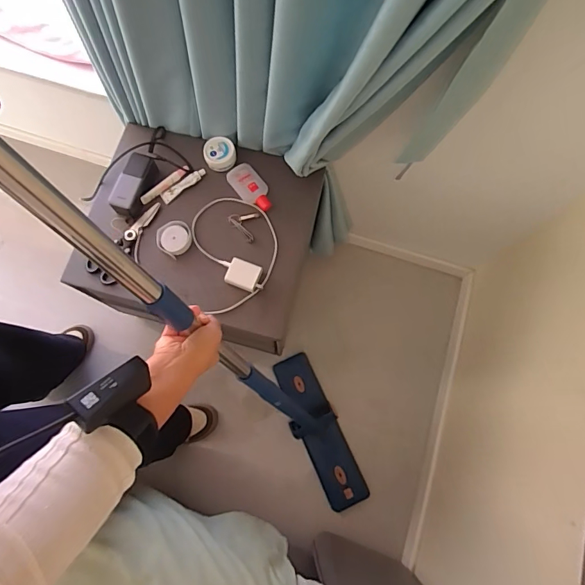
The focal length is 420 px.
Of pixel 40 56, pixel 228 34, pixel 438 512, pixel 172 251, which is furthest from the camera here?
pixel 438 512

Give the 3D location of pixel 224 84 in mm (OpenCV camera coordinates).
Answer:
(-129, -394, 760)

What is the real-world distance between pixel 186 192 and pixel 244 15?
1.303ft

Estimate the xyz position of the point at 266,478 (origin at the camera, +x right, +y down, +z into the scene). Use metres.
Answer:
(-0.089, 0.588, 1.395)

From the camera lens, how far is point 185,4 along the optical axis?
0.609 meters

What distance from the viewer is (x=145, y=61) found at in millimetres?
720

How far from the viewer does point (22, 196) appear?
274mm

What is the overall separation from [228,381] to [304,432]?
105.6cm

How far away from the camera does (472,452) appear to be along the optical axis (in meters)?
1.090

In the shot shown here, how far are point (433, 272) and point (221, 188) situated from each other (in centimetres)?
72.1

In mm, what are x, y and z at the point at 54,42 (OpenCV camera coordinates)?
(-569, -596, 927)

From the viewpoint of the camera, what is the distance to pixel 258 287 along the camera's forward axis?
84.1cm

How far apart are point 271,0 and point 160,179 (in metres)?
0.456

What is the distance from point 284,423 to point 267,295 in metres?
1.372

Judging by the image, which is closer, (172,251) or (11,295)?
(172,251)

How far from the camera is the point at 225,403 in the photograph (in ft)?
6.904

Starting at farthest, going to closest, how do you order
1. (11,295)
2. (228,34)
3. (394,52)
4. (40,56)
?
(11,295) > (40,56) > (228,34) > (394,52)

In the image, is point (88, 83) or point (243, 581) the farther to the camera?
point (88, 83)

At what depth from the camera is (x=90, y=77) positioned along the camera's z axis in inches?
37.21

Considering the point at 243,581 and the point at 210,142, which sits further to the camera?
the point at 210,142

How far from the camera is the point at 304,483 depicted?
137.6cm

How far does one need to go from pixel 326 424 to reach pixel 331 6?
3.126ft

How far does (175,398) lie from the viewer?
1.432 ft
